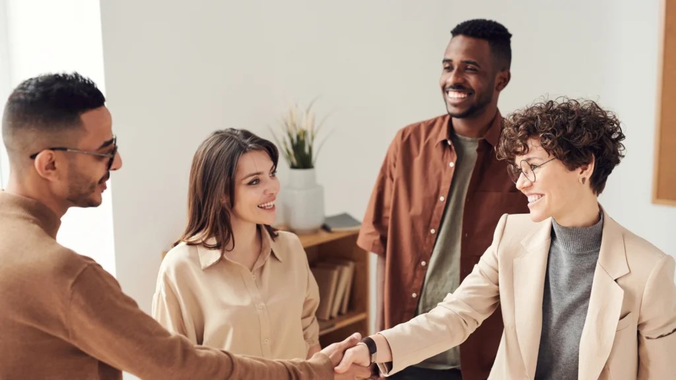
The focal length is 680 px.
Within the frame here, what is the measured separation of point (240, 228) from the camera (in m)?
2.23

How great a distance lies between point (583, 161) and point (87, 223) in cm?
221

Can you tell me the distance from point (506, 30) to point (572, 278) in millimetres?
1012

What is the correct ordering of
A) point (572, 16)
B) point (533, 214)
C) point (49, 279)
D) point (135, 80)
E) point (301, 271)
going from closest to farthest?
point (49, 279) → point (533, 214) → point (301, 271) → point (135, 80) → point (572, 16)

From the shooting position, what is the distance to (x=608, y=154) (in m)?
1.85

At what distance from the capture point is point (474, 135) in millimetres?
2484

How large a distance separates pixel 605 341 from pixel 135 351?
1.18m

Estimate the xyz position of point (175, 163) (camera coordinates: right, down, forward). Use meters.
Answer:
(-0.77, -0.13, 3.22)

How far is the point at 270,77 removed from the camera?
364 cm

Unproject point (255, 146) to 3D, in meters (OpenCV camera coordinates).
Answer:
(-0.27, -0.14, 2.21)

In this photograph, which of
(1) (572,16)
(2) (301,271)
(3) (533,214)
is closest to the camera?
(3) (533,214)

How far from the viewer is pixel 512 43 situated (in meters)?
3.89

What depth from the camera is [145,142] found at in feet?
10.1

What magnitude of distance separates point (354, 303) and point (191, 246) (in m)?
1.73

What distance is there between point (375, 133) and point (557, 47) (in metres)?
1.20

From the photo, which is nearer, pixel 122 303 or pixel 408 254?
pixel 122 303

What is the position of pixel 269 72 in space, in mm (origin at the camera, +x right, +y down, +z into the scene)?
(-363, -623, 3625)

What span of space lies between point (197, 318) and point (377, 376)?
67cm

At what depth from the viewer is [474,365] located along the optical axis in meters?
2.37

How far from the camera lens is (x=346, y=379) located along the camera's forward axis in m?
2.08

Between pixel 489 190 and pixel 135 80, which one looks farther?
pixel 135 80

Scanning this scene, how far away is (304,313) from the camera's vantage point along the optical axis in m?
2.36

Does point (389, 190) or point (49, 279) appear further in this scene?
point (389, 190)
